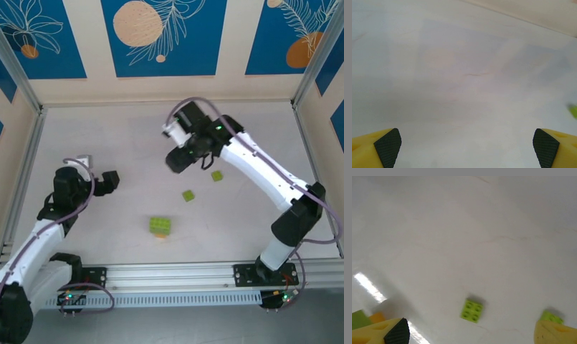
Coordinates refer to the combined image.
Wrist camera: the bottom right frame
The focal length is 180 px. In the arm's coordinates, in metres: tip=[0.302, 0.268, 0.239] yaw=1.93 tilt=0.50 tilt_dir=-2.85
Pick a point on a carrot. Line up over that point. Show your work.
Carrot: pixel (377, 317)
Spot straight below the gripper: (465, 286)
Gap right in the picture ≈ -0.150 m
Gap up in the picture ≈ -0.052 m
Picture right, in the arm's axes = (cos(yaw), sin(yaw)) = (cos(1.93), sin(1.93)) = (-0.352, 0.936)
Picture up, in the arm's axes = (-sin(yaw), cos(yaw)) = (-0.936, -0.352)
Move = gap right × picture right + gap up × picture up = -0.150 × (-0.352, 0.936) + (-0.052) × (-0.936, -0.352) = (0.101, -0.122) m
Target = tip + move = (0.302, 0.268) + (0.101, -0.122) = (0.403, 0.146) m
Distance to move = √(0.101² + (-0.122)²) = 0.158 m
Already lined up (within 0.02 m)? 0.158 ≥ 0.02, so no
